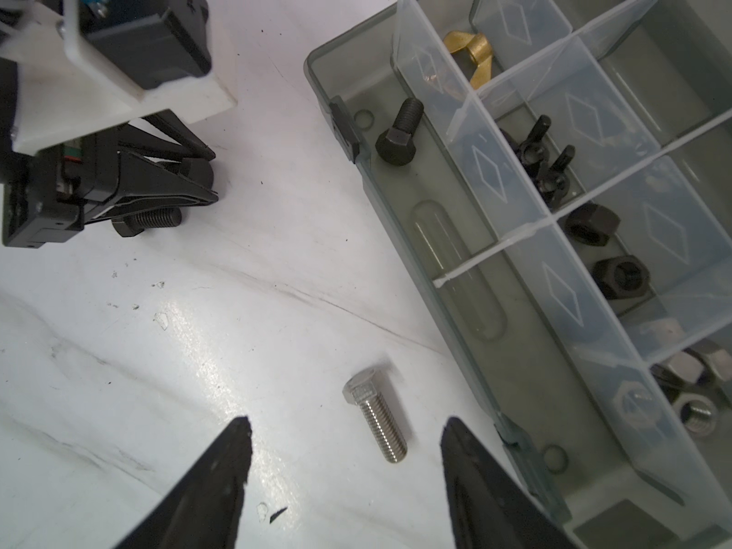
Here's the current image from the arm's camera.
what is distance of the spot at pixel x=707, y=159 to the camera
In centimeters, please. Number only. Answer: 20
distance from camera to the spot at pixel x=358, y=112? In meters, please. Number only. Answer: 0.23
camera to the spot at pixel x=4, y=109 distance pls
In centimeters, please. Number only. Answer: 11
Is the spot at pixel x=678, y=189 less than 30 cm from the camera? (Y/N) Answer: Y
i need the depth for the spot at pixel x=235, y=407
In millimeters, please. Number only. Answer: 206
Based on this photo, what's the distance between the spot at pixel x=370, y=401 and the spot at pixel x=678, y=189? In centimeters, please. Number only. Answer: 19
